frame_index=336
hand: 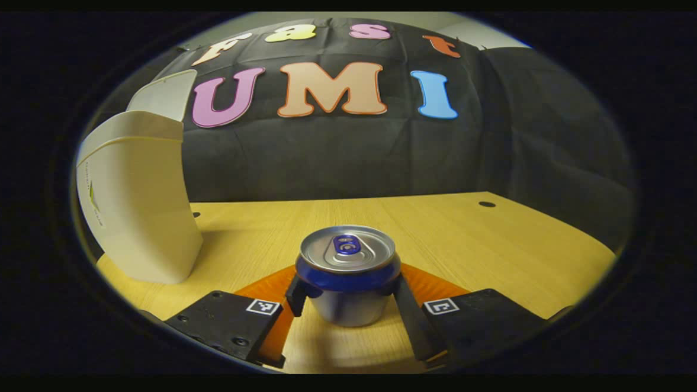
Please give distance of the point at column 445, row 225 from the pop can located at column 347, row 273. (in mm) 323 millimetres
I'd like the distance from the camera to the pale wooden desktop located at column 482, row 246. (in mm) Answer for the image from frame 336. 254 millimetres
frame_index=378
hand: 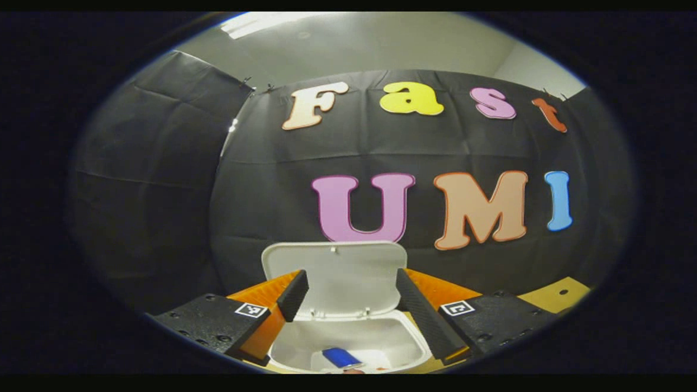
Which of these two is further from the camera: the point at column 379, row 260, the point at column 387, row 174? the point at column 387, row 174
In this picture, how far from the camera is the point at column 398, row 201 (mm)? 531 millimetres
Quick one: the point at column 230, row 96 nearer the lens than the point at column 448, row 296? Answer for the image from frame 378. nope
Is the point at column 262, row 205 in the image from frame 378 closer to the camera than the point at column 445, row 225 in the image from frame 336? nope
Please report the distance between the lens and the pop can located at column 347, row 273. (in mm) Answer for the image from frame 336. 96 millimetres
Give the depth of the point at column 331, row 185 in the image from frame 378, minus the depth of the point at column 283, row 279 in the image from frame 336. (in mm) 477 millimetres
